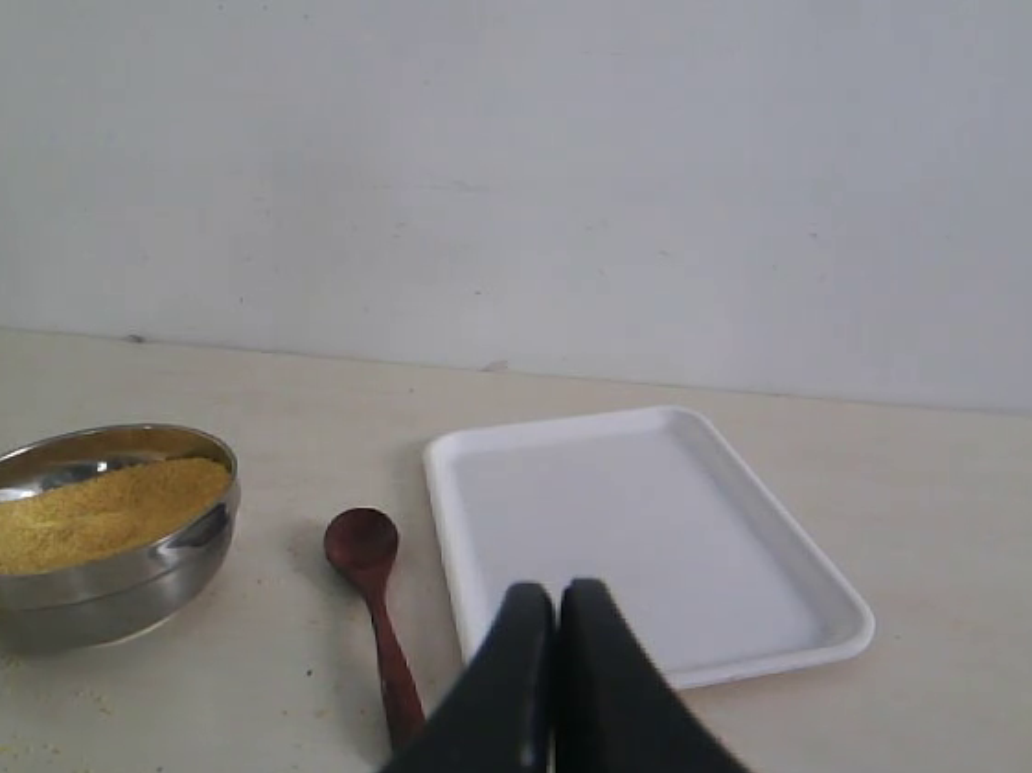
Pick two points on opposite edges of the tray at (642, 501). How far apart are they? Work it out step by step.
True span ≈ 20.1 cm
Edge pixels: (447, 573), (803, 531)
Span in the image = √((803 − 447)² + (573 − 531)²) = 358 px
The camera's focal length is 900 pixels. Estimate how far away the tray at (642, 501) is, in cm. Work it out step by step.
Distance = focal length × true span ÷ span in the image = 900 × 20.1 ÷ 358 = 50.5 cm
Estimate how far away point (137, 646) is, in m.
0.44
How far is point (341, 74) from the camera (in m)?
0.65
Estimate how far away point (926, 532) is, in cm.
53.1
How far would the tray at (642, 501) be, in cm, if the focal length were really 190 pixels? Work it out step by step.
Distance = focal length × true span ÷ span in the image = 190 × 20.1 ÷ 358 = 10.7 cm
